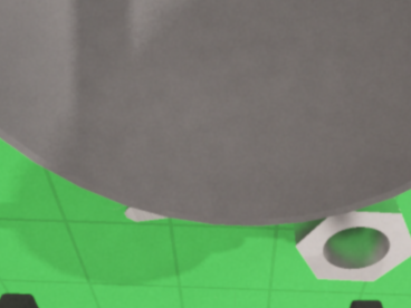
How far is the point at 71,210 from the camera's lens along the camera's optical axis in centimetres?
17.2

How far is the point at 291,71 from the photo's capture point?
0.118m

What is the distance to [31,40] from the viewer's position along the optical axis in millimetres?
110

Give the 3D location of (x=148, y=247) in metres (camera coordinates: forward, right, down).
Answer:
(0.182, -0.025, 0.043)

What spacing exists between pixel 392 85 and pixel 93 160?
8.9 cm

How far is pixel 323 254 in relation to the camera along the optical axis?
0.143m

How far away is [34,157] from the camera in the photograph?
0.373 feet

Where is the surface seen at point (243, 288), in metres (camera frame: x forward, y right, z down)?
(0.195, 0.019, 0.068)

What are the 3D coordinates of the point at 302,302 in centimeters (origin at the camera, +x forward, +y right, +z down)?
(19.8, 5.0, 7.7)

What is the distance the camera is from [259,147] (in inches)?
4.88

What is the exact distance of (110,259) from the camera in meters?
0.190

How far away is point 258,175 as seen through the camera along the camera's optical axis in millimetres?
123

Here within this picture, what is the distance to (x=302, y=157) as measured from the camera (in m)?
0.121
